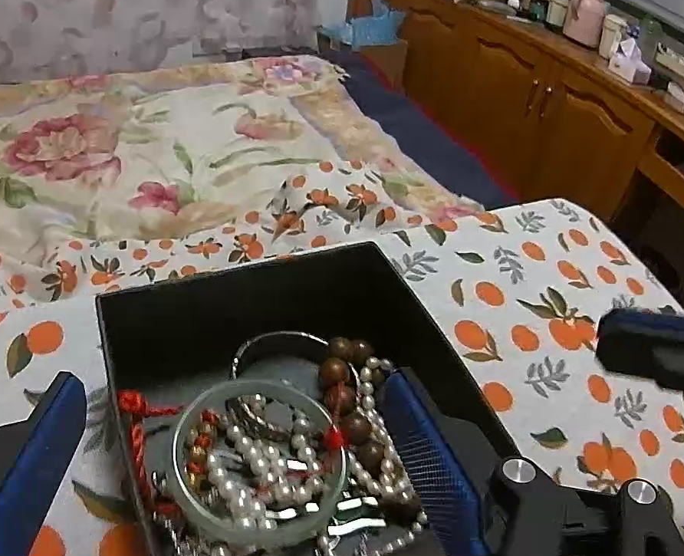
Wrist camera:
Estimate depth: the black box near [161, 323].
18.5 centimetres

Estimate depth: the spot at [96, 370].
20.2 centimetres

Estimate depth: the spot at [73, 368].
20.0 centimetres

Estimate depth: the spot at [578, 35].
135.8 centimetres

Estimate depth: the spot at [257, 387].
18.9 centimetres

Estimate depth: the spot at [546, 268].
33.8 centimetres

